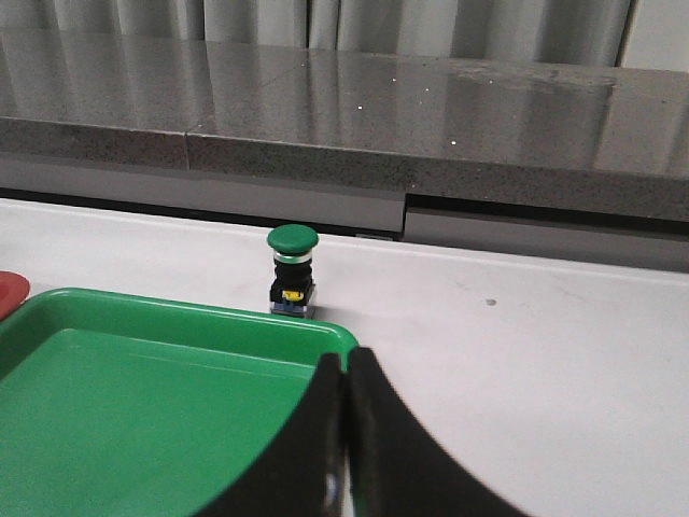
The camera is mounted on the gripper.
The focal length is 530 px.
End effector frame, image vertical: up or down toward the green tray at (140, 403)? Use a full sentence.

To line up on the green tray, the camera view shows the gripper should go down.

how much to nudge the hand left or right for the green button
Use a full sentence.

The horizontal offset in the image from the tool tip to the green button is 0.042 metres left.

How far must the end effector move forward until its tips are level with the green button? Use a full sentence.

Projected onto the approach axis, the distance from the fingertips to the green button comes to 0.269 metres.

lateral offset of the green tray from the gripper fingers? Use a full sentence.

The lateral shift required before the jaws line up with the green tray is 0.134 metres left.

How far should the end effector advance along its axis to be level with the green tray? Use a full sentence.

For the fingertips to be even with the green tray, the arm must advance 0.188 metres.

